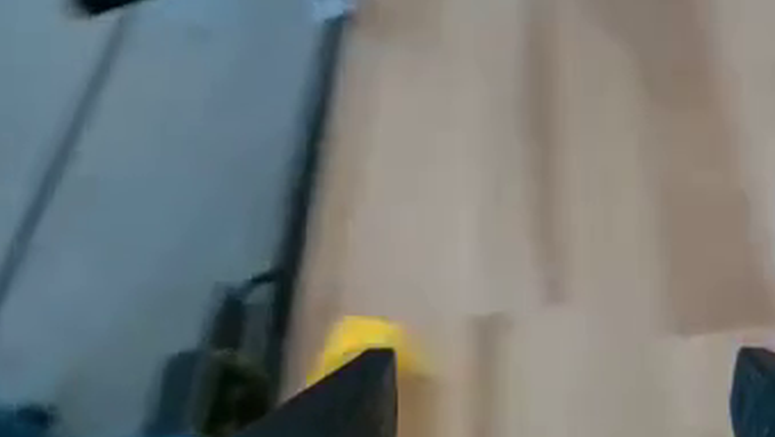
Should the TCP slide left or right to align with the yellow arched block near column 348, row 330? -> Pretty sure it's left.
What is the forward (approach-axis) distance from the jaw tips to the yellow arched block near column 348, row 330? -> About 20.5 centimeters along the axis.
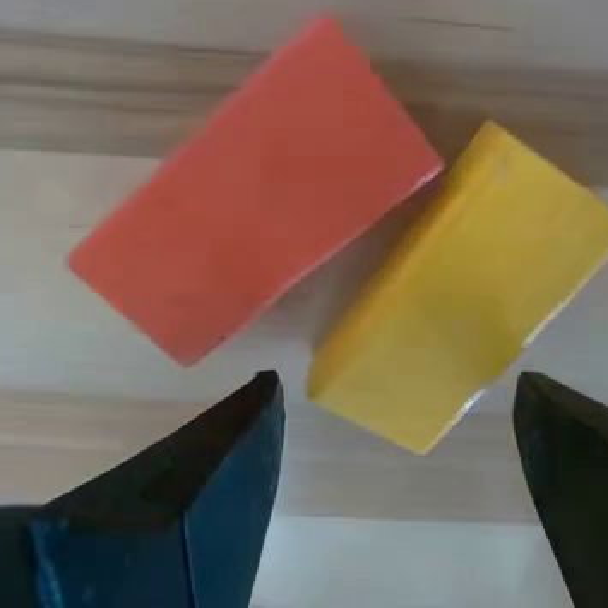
Should the TCP slide left or right to align with the yellow block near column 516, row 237? -> Pretty sure it's right.
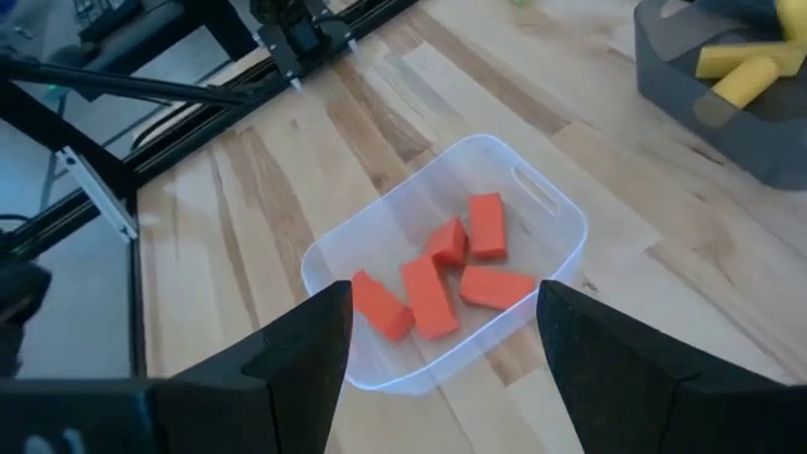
Should the TCP slide left or right to align with the yellow block near column 721, row 58? -> Pretty sure it's right.
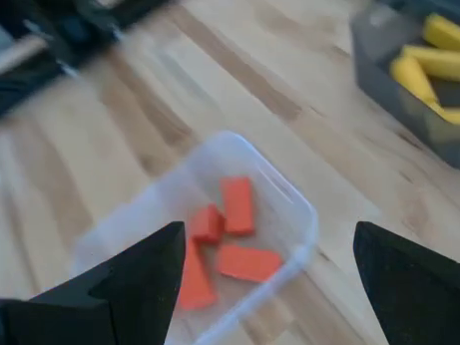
Should the TCP slide left or right to align with the yellow arched block near column 408, row 74? -> Pretty sure it's right.
